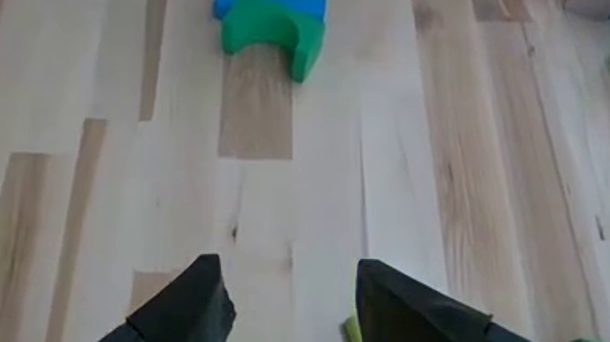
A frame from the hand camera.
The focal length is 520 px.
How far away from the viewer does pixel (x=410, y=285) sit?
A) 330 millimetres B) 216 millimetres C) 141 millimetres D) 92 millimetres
D)
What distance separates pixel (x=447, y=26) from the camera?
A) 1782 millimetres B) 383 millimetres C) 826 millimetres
B)
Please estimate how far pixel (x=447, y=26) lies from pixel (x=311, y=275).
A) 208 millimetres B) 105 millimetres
A)
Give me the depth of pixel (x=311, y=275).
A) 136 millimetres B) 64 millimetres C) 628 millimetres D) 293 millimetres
D)
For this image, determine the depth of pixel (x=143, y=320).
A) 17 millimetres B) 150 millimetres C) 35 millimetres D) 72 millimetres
D)
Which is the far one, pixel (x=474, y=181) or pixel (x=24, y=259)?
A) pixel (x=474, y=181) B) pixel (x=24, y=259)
A)
